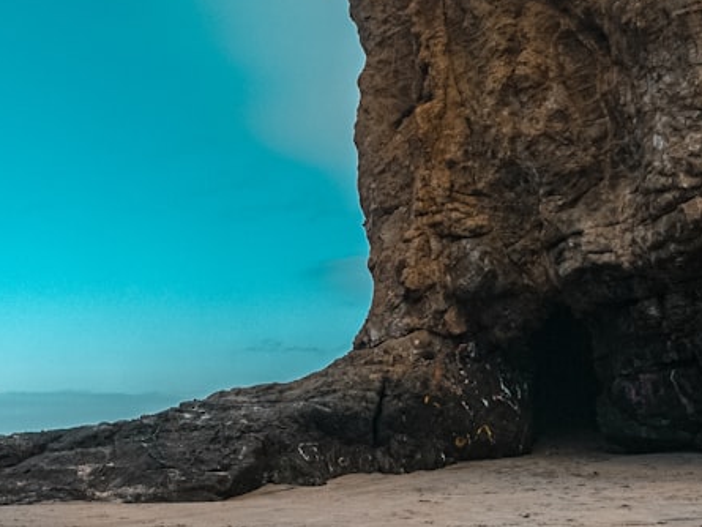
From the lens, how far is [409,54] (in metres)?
17.2

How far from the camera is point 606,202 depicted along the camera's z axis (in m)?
13.8

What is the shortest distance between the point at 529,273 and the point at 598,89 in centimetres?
274

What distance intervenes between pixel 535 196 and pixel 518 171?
47cm

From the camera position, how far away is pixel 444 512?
909 cm

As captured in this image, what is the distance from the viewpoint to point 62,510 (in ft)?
32.8

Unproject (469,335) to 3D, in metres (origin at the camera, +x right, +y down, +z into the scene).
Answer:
(1.65, 1.00, 14.96)

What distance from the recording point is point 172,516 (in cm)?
938

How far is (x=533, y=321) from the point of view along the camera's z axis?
15.0 m

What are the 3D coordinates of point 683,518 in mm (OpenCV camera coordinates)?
(2478, 1905, 8231)

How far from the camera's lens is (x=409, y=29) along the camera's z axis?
677 inches

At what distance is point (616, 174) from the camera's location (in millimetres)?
13945

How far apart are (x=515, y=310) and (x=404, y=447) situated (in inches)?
108

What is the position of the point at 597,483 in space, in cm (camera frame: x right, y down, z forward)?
(254, 229, 1129)

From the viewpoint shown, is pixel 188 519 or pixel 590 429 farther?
pixel 590 429

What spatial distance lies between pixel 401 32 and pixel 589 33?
3.66 m

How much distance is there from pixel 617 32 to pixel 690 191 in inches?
106

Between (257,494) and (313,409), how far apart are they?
1764 millimetres

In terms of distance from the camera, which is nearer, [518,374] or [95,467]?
[95,467]

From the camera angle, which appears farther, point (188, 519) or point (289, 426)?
point (289, 426)

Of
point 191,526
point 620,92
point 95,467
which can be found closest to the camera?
point 191,526

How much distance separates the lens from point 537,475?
12.2 m

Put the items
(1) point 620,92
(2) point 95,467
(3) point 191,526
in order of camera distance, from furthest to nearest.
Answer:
(1) point 620,92 > (2) point 95,467 > (3) point 191,526
